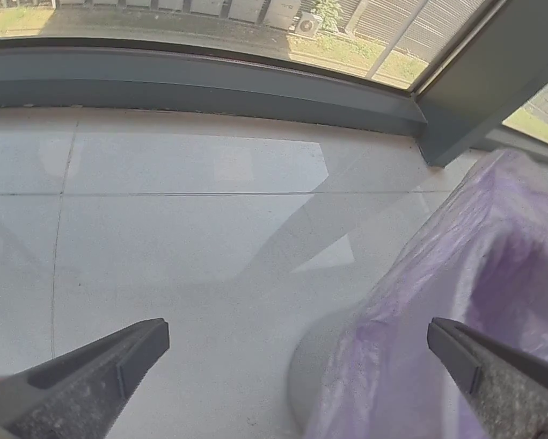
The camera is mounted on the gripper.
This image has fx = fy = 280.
Taking 20 centimetres as the threshold, is the spot at (x=133, y=55) beyond it from the camera? Yes or no? Answer: yes
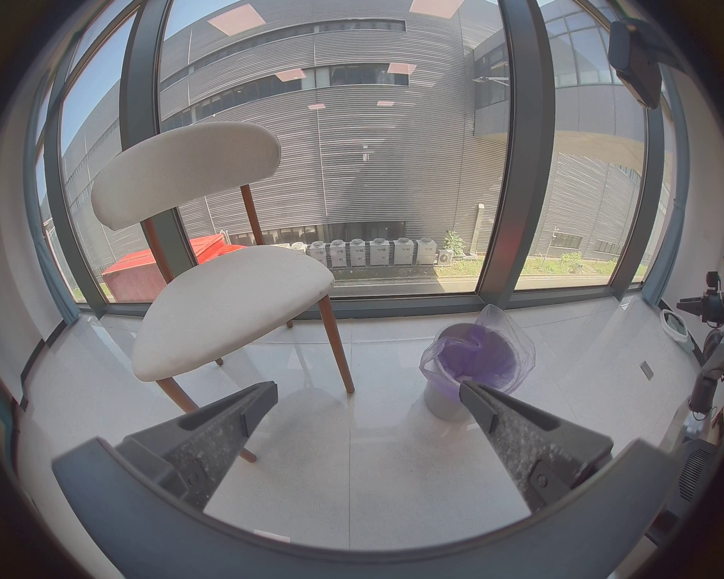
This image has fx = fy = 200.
Taking 100 centimetres as the threshold, is the spot at (x=215, y=383) beyond it from the camera? Yes or no? Answer: no
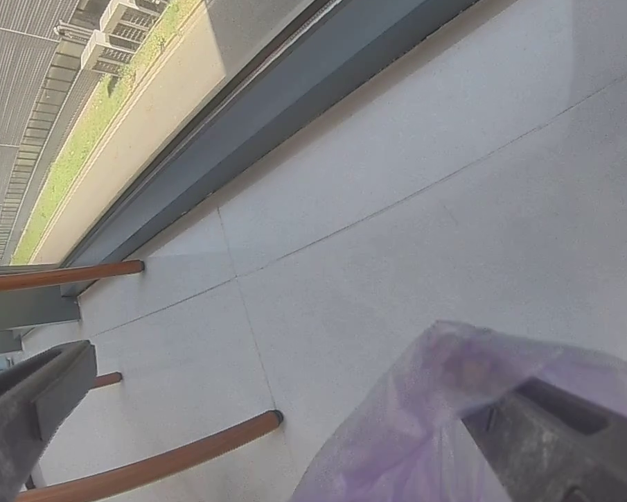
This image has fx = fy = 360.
Taking 100 centimetres as the threshold, is the spot at (x=158, y=279) beyond it from the camera? Yes or no? Answer: no
